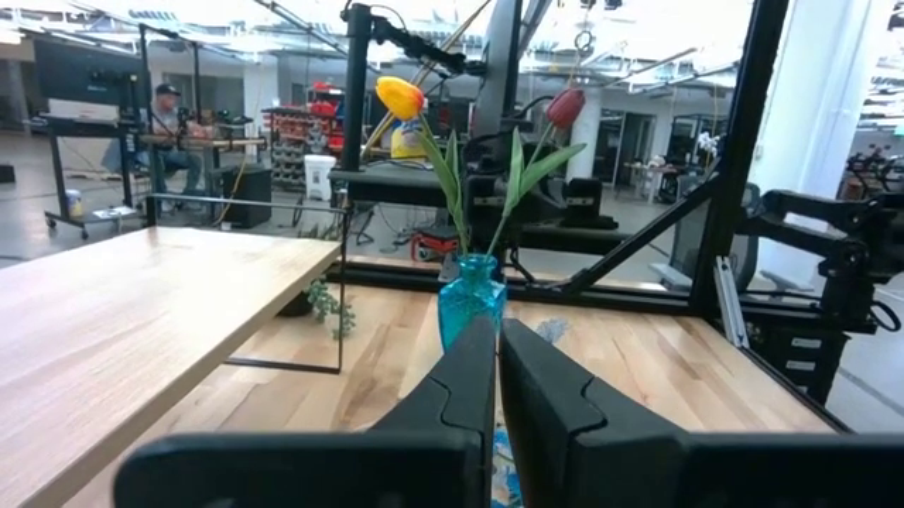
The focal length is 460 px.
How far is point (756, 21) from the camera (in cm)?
62.8
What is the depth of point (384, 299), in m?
0.70
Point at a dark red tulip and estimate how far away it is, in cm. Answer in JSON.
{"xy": [562, 110], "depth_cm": 57.2}
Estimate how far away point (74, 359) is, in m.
0.22
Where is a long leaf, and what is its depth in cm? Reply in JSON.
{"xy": [541, 168], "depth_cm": 56.0}
